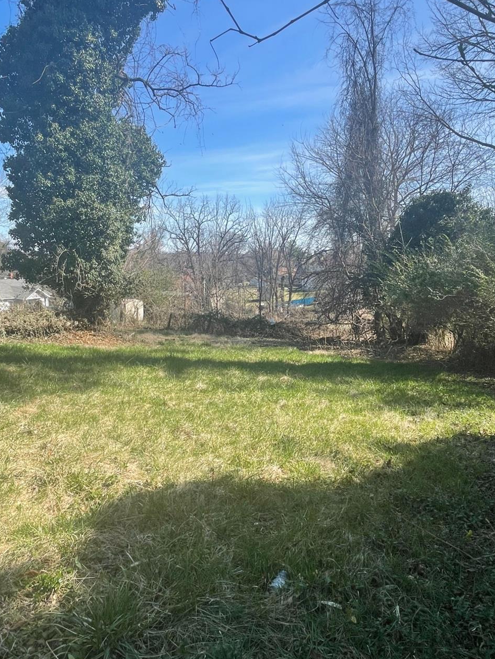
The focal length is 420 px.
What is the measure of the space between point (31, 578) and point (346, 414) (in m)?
3.83

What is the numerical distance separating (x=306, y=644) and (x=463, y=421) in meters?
3.99

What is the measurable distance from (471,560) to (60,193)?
12.3 meters

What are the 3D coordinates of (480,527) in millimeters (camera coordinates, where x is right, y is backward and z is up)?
(1554, -2754, -1322)

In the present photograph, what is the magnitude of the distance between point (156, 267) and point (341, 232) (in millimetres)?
8586

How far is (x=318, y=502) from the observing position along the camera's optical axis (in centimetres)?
308

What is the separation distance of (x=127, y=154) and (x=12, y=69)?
3.53 m

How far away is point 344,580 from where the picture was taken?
7.38ft

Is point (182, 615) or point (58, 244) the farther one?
point (58, 244)

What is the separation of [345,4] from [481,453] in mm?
4034

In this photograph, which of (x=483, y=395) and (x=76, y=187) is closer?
(x=483, y=395)

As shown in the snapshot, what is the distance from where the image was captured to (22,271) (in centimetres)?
1194

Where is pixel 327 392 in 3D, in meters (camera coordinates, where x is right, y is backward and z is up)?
(1.23, -6.38, -0.97)

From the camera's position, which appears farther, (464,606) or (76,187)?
(76,187)

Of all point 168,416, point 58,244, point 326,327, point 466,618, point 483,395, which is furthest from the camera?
point 326,327

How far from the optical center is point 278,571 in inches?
92.0

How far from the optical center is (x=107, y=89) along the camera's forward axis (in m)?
12.4

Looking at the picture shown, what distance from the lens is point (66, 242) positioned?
38.5ft

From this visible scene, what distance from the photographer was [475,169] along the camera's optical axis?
14.5 metres

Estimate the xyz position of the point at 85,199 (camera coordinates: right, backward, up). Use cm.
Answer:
(-447, -1170, 360)

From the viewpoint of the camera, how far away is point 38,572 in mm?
2226

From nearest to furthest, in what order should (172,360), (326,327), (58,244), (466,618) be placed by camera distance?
(466,618) < (172,360) < (58,244) < (326,327)

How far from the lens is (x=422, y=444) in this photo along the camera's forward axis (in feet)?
13.9
